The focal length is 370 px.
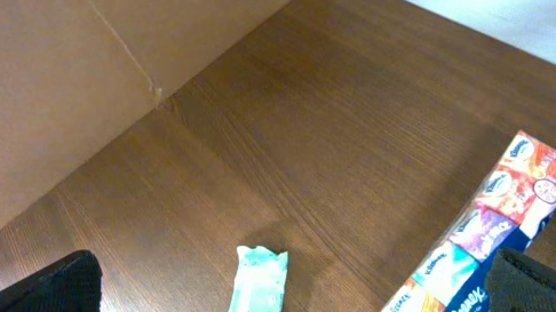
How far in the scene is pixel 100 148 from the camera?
0.60 meters

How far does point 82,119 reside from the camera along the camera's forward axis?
554 millimetres

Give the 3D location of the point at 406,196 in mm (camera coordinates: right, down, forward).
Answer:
(161, 50, 453)

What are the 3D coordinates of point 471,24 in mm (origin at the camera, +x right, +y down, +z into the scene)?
(310, -210, 559)

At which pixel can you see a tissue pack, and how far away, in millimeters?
[479, 241], 349 millimeters

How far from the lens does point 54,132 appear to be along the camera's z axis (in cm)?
53.7

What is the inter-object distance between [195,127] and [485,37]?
0.48m

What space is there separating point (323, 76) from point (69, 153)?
0.40 meters

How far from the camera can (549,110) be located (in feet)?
1.52

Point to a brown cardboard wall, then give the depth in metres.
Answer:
(80, 36), 0.483 metres

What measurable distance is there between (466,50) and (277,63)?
30.1 centimetres

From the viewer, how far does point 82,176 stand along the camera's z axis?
588 mm

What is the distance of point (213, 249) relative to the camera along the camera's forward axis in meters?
0.48

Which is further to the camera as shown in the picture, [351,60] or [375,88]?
[351,60]

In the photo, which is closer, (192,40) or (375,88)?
(375,88)

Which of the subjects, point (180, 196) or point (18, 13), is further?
point (180, 196)

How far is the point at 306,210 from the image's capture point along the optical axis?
0.47 meters

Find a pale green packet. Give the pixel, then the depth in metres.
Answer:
(256, 298), 0.398 metres

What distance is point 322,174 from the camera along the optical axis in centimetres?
49.5

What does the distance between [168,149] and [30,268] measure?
0.23 m
